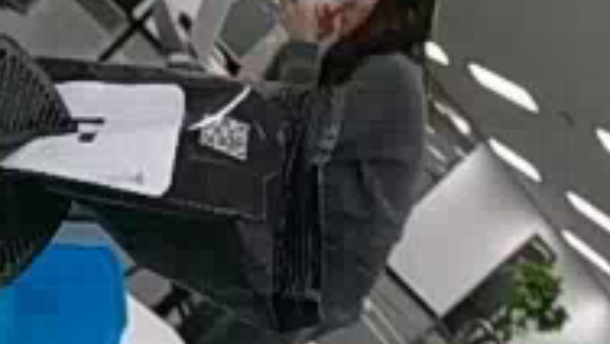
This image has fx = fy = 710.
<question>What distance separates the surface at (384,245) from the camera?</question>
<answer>Estimated at 157.7 cm.</answer>
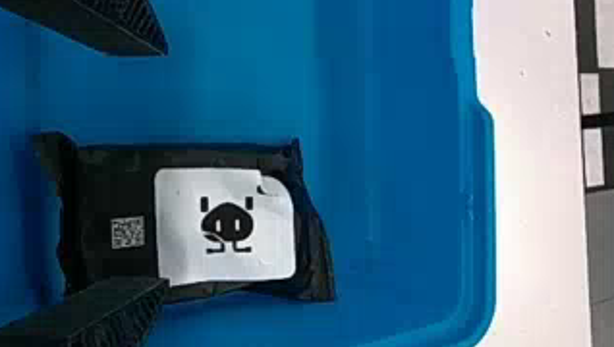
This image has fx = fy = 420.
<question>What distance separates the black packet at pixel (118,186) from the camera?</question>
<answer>Estimated at 18.9 cm.</answer>
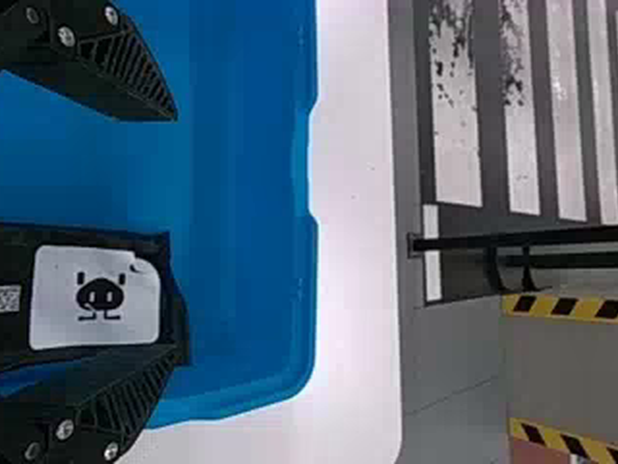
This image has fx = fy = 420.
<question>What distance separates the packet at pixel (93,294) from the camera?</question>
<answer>Estimated at 24.4 cm.</answer>
